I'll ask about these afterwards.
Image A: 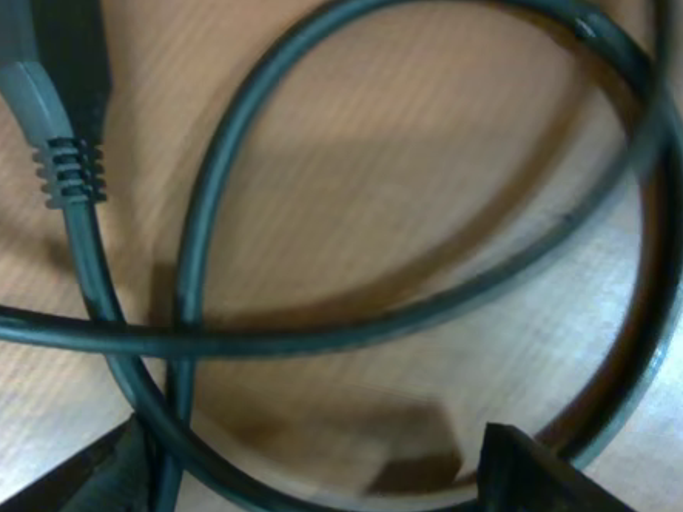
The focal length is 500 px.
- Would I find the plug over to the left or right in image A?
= left
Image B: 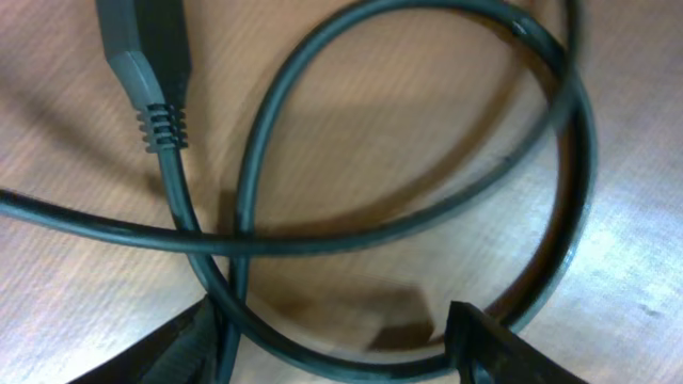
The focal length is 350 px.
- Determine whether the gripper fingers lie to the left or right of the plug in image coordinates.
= right
